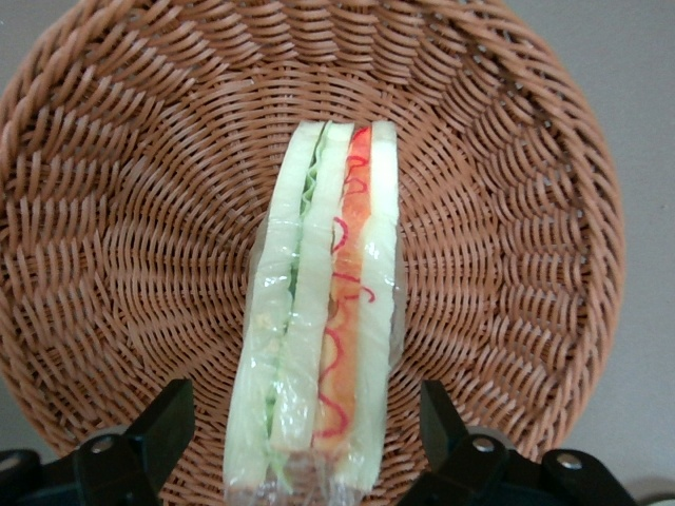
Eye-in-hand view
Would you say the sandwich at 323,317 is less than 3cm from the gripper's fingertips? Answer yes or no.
No

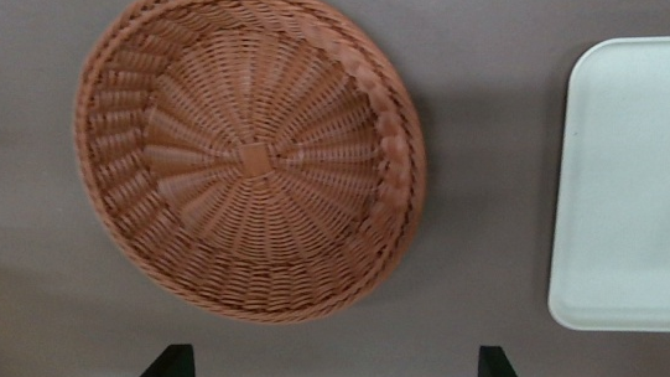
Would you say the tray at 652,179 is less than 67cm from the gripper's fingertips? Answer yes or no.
Yes

